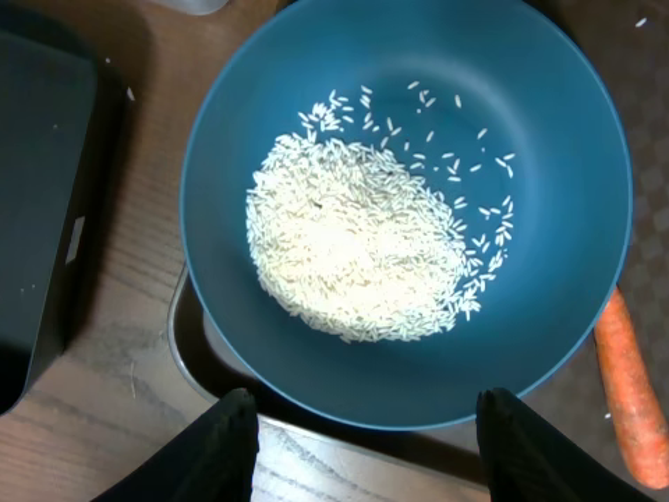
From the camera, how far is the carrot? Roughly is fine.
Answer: 25 centimetres
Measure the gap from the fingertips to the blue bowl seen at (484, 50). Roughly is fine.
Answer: 18 centimetres
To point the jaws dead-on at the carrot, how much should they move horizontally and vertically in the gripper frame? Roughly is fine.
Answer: right 15 centimetres and down 12 centimetres
